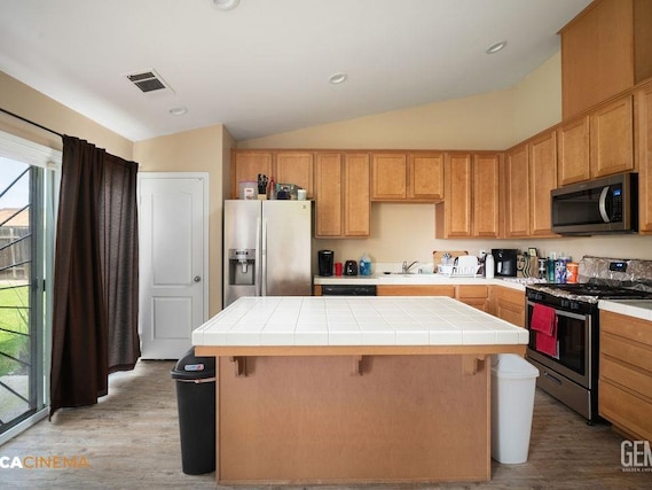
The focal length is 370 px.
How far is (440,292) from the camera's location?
4.00 metres

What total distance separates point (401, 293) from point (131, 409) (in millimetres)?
2675

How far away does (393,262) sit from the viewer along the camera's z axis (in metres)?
4.57

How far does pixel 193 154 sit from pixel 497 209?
3425 mm

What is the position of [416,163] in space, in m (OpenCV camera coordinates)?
(1.03, -0.93, 4.25)

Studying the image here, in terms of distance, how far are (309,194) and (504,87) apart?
8.91 feet

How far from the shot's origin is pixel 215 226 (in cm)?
386

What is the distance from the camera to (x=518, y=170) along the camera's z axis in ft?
13.0

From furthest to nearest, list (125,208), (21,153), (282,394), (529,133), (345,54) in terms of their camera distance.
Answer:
(529,133), (125,208), (345,54), (21,153), (282,394)

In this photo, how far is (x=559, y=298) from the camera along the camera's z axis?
2824 millimetres

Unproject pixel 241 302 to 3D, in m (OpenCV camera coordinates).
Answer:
(-0.55, 0.37, 2.38)

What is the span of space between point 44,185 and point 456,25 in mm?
3232

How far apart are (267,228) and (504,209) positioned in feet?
8.77

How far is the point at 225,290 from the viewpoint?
148 inches

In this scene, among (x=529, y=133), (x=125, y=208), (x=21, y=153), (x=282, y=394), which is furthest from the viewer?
(x=529, y=133)

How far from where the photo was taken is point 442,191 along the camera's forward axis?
426cm

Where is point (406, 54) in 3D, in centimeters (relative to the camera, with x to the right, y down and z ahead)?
(66, -156, 306)

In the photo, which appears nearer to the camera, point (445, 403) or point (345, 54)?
point (445, 403)

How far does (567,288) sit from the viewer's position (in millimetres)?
3030

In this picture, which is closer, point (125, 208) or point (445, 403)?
point (445, 403)

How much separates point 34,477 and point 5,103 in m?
2.15

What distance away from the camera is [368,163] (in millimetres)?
4228

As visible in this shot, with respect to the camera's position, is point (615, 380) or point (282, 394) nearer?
point (282, 394)
